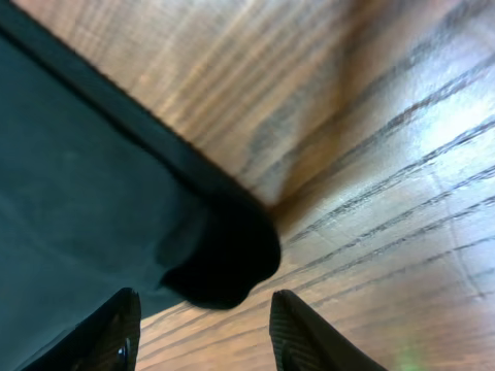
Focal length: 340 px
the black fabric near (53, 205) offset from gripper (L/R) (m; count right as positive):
-0.052
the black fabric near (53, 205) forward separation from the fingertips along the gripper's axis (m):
0.029
